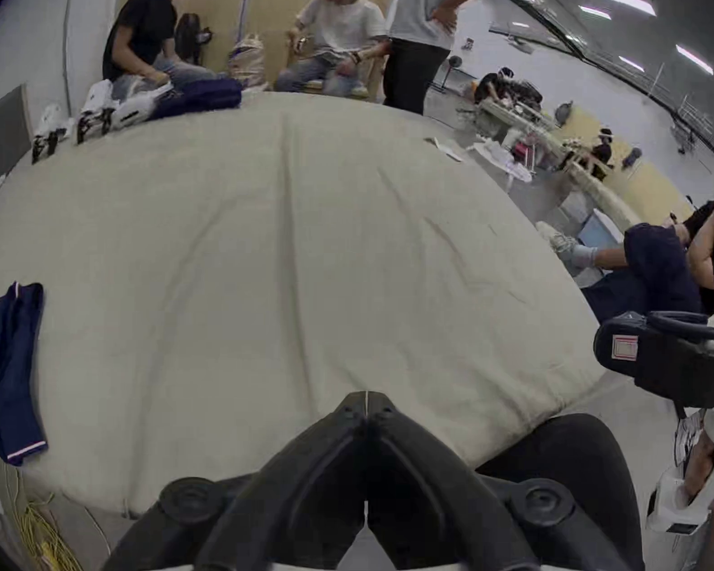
- Tell me the distance from the camera to the spot at pixel column 501, row 326.
- 12.5in
- The spot at pixel column 400, row 281 from the spot at pixel column 521, row 419, distance?
- 9.2in
- Of the two, the spot at pixel column 521, row 419 and the spot at pixel column 493, row 467, which one is farther back?
- the spot at pixel column 521, row 419
- Checking: how far is the spot at pixel column 400, row 281 from my camera right now?
- 12.8in
- How far off is the spot at pixel column 555, row 183 from whoever took this picture?
- 107.8in
- Find the distance between the spot at pixel column 184, row 383 and the camera.
- 7.7in
- Can you estimate how far the spot at pixel column 501, row 326 is from the spot at pixel column 491, row 441?
- 6.3in
- Is the spot at pixel column 491, row 441 less than 4.1in from the camera? (Y/N)
- N
